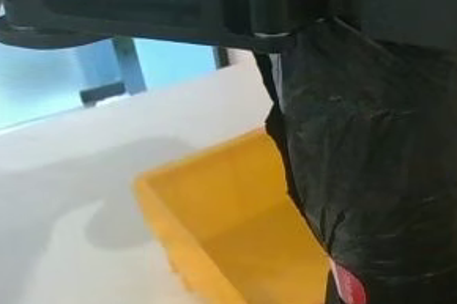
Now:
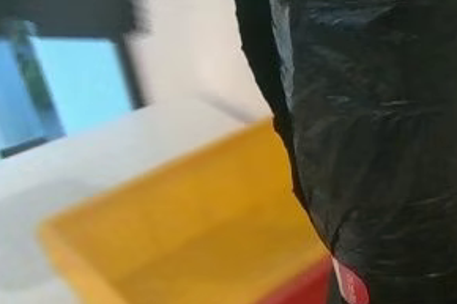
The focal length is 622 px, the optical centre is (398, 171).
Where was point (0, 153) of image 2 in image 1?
[82, 95]
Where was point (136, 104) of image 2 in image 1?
[220, 62]
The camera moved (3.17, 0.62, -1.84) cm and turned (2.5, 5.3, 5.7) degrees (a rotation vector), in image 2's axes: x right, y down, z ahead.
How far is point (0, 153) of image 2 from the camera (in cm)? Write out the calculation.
Same point in image 1: (82, 95)
Lens distortion: too large to triangulate
Depth ~ 223.7 cm
